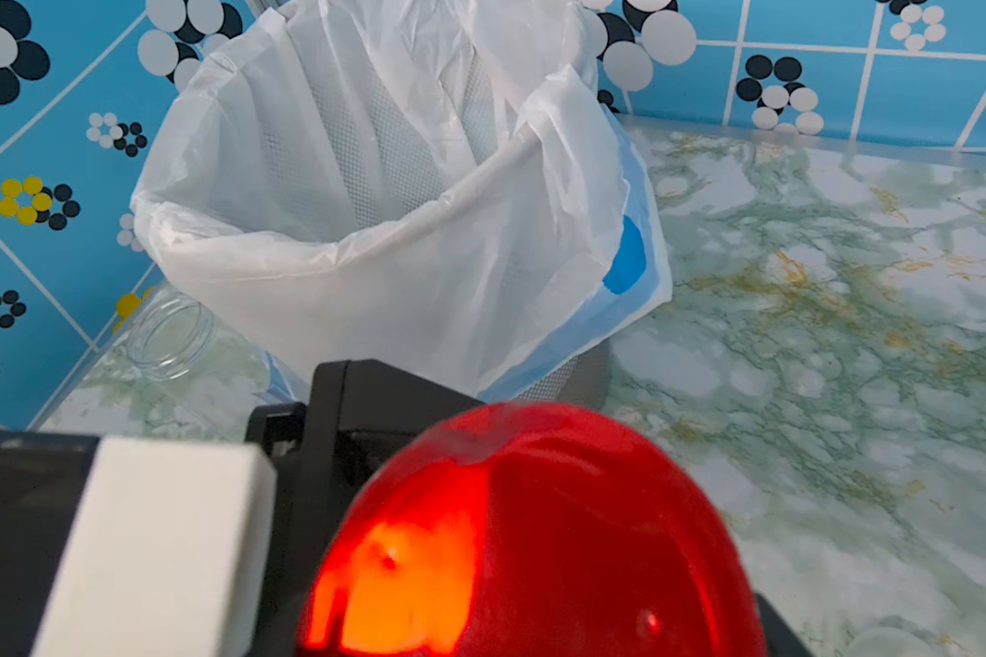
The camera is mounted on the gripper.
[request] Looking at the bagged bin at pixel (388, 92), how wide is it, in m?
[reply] 0.199 m
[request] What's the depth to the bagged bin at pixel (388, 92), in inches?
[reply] 17.0 in
